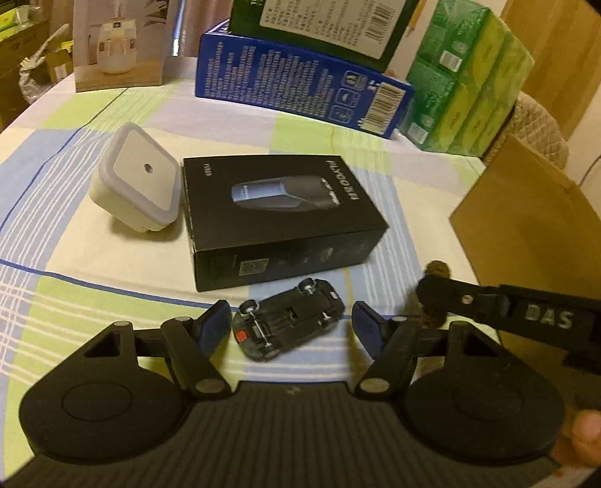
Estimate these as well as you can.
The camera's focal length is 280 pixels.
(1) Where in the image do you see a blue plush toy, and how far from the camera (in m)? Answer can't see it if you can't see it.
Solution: can't see it
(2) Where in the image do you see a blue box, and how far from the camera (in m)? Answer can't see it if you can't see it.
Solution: 293,86, 0.312m
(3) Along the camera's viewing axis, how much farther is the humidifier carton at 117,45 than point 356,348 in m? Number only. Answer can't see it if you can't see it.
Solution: 0.073
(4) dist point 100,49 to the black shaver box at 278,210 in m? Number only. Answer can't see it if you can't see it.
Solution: 0.338
